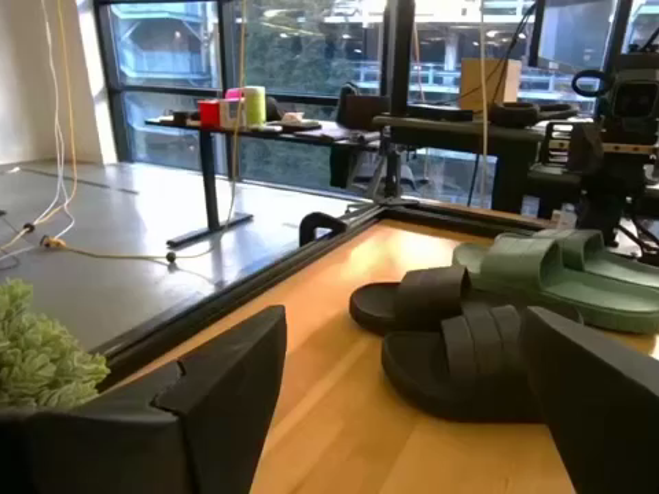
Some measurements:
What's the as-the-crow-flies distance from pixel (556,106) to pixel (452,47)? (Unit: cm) 265.0 centimeters.
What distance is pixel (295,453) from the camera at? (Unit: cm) 31.5 centimeters.
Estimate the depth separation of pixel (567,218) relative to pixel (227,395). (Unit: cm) 70.6 centimeters.
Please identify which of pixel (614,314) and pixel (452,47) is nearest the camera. Pixel (614,314).
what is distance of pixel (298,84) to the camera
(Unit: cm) 401.2 centimeters.
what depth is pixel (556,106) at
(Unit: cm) 109.6 centimeters.
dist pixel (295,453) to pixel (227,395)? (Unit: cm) 27.2 centimeters.
